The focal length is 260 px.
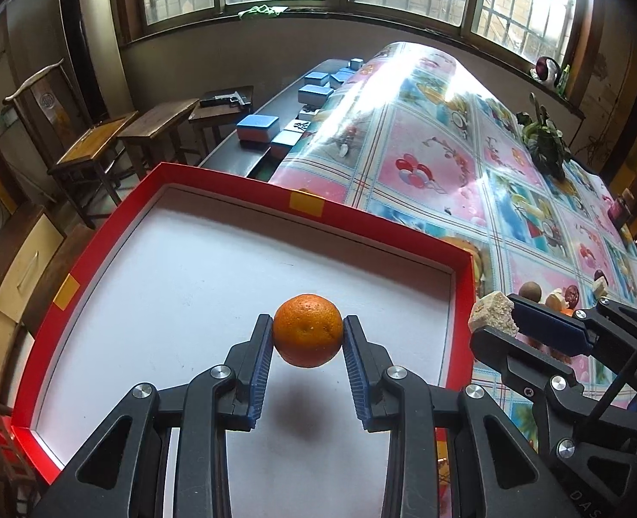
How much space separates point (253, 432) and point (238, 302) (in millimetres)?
80

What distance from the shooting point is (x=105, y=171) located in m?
0.849

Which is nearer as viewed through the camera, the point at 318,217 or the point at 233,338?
the point at 233,338

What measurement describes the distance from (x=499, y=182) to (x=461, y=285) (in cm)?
21.6

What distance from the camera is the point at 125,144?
0.889 m

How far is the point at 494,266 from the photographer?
0.204 metres

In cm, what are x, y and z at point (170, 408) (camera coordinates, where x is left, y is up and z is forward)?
(4.5, -4.6, 6.2)

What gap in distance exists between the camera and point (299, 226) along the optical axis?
19.7 centimetres

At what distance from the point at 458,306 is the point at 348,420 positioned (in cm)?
10.4

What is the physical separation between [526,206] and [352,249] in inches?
10.38

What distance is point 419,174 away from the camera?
25.1cm

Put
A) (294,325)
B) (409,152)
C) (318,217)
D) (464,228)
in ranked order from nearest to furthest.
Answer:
(294,325)
(318,217)
(464,228)
(409,152)

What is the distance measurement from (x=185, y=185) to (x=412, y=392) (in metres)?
0.222

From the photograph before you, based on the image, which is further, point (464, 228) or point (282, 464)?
point (464, 228)

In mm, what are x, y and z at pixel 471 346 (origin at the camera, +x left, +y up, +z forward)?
(-71, -40, 103)

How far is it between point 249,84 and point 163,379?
4.794 feet

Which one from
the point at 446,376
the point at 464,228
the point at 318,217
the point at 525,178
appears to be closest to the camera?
the point at 446,376

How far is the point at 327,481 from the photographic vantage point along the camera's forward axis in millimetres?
105

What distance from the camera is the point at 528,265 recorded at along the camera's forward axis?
20.7 cm

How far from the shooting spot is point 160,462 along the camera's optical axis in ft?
0.160

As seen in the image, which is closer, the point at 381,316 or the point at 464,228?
the point at 381,316

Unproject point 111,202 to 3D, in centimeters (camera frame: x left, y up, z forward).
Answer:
(117.4, 32.7, 114.1)

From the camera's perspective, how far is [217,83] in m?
1.154
